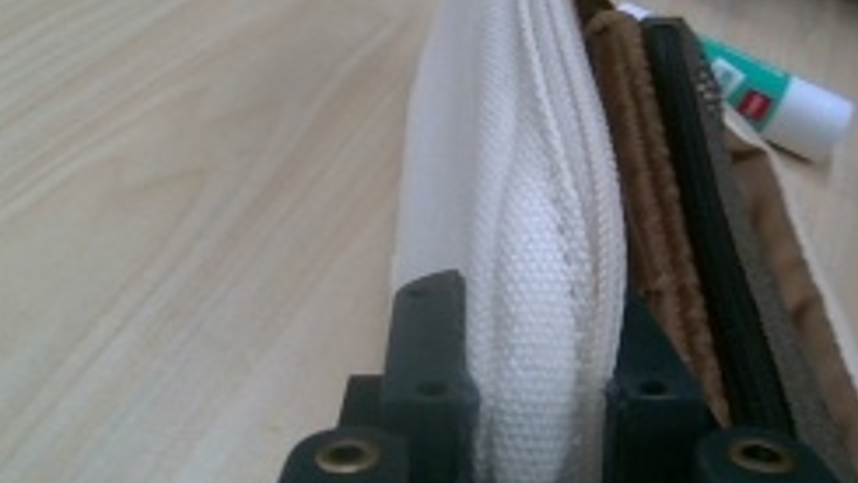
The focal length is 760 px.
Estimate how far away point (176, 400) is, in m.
0.18
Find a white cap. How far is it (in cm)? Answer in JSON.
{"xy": [807, 127], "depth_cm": 28.6}
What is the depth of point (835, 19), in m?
0.40
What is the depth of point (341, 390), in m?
0.19
